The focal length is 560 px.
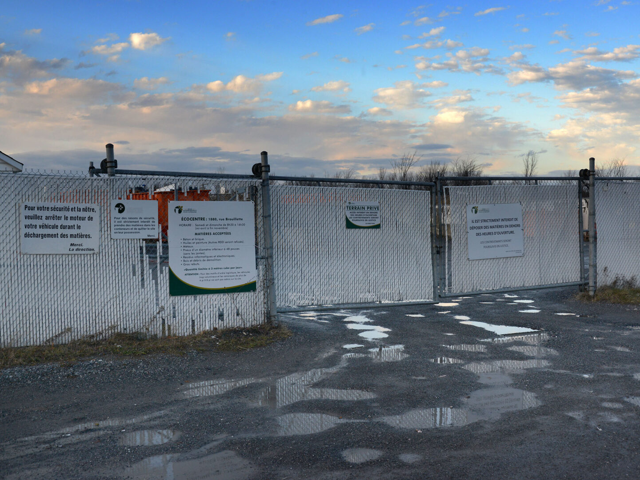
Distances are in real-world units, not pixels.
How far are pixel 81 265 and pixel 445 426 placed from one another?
5053mm

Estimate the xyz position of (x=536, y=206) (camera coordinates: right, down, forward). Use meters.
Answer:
(4.16, -0.65, 10.75)

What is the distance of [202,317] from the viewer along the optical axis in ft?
25.9

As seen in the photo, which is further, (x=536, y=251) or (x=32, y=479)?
(x=536, y=251)

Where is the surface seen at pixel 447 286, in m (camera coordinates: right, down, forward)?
(2.25, 0.82, 9.85)

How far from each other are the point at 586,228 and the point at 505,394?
10809mm

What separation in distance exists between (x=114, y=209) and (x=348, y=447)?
4752mm

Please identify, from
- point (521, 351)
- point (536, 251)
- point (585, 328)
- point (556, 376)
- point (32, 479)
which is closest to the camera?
point (32, 479)

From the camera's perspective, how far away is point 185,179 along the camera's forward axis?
7739mm

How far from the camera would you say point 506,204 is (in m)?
10.4

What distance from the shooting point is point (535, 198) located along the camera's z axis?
10730 mm

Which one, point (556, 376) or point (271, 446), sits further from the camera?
point (556, 376)

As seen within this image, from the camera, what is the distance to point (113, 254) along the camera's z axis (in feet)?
24.3

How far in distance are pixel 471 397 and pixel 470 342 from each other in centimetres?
251

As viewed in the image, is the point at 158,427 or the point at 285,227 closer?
the point at 158,427

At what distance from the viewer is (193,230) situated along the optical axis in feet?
25.9

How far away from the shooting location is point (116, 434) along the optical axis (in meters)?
4.54

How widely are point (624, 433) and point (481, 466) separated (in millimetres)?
1386

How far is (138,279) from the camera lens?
7490 millimetres

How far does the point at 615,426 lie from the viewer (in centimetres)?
452

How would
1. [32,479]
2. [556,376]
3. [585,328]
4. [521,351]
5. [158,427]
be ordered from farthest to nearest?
1. [585,328]
2. [521,351]
3. [556,376]
4. [158,427]
5. [32,479]

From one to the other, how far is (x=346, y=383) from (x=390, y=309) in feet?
16.2

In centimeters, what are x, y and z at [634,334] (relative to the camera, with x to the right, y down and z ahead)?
(453, 137, 804)
